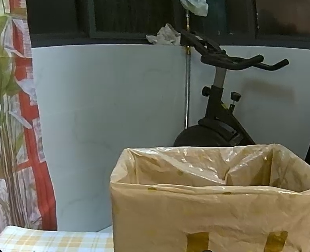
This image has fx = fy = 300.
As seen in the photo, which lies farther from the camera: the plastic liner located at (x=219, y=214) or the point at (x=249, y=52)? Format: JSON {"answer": "point at (x=249, y=52)"}
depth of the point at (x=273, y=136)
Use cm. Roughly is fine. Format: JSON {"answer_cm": 157}
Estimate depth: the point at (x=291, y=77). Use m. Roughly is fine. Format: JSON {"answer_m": 1.45}
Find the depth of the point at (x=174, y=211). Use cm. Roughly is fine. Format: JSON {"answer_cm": 35}
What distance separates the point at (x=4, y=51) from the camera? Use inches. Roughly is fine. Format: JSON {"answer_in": 28}
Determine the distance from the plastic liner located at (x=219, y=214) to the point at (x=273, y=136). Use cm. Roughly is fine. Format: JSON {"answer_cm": 136}
